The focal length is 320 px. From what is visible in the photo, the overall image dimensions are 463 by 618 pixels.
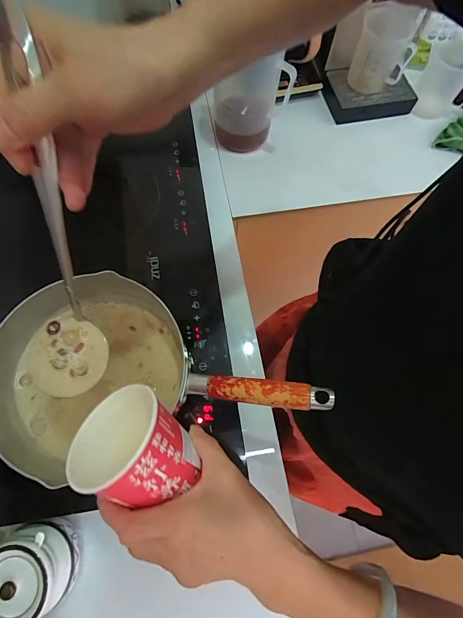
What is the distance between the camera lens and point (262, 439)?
1.677ft

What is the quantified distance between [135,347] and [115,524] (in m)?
0.223

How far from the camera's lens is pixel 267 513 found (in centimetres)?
25.2

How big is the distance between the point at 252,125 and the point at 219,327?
1.374ft

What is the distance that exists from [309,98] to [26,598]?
963 millimetres

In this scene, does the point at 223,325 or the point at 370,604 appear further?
the point at 223,325

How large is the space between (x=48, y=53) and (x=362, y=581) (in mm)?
402

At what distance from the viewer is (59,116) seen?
176 mm

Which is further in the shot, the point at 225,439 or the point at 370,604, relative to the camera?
the point at 225,439

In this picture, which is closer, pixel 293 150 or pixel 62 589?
pixel 62 589

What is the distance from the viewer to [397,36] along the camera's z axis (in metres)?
0.607

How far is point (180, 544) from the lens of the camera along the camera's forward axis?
0.772ft

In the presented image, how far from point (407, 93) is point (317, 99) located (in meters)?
0.194

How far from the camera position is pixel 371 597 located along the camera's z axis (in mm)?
237

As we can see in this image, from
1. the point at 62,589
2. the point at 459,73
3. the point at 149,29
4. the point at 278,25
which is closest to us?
the point at 149,29

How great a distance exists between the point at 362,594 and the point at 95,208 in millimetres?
579

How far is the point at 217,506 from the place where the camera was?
248 mm

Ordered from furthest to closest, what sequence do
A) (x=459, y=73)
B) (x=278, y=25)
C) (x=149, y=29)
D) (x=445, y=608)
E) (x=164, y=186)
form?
(x=459, y=73), (x=164, y=186), (x=445, y=608), (x=278, y=25), (x=149, y=29)

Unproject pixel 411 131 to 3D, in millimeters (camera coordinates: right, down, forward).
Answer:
(413, -408, 734)

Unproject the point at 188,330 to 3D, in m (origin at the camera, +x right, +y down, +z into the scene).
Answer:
(-0.061, 0.031, 0.452)

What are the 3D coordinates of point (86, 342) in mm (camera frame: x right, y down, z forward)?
(-136, 31, 297)

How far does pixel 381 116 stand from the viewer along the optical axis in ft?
2.364

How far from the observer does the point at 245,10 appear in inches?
7.90
